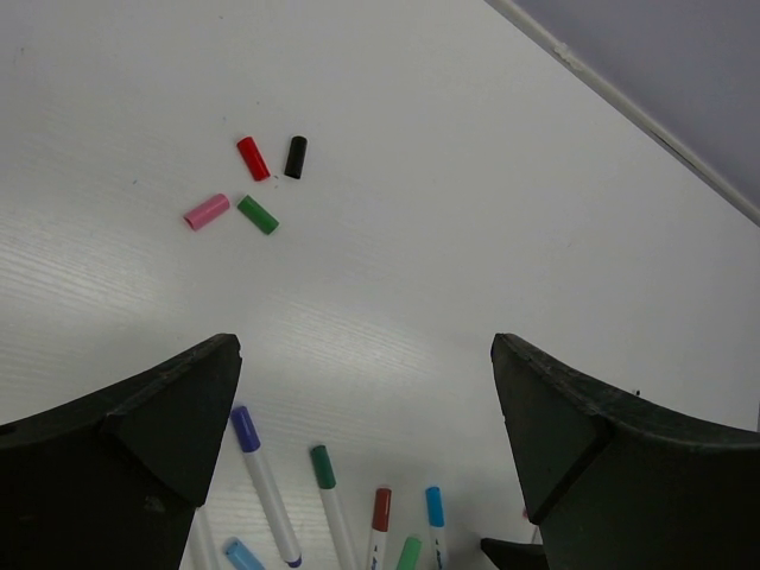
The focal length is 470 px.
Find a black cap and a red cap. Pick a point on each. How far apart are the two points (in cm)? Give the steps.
Black cap: pixel (297, 156), depth ≈ 34.9 cm
Red cap: pixel (252, 158), depth ≈ 33.2 cm
Offset in the image plane ≈ 3.0 cm
Depth offset = 34.9 − 33.2 = 1.7 cm
Straight-line distance = √(offset in the image plane² + depth offset²) = √(3.0² + 1.7²) = 3.4 cm
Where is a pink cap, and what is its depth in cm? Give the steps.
Location: (204, 211)
Edges: (187, 224), (227, 198)
Size in the image = √((227 − 187)² + (224 − 198)²) = 48 px
Physical size ≈ 3.2 cm
Distance = focal length × physical size ÷ size in the image = 470 × 3.2 ÷ 48 = 31.3 cm
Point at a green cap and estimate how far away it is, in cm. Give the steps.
Location: (257, 215)
Edges: (241, 199), (273, 230)
Size in the image = √((273 − 241)² + (230 − 199)²) = 45 px
Physical size ≈ 3.0 cm
Distance = focal length × physical size ÷ size in the image = 470 × 3.0 ÷ 45 = 31.3 cm
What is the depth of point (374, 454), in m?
0.372
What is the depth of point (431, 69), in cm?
42.5
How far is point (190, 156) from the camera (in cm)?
31.8
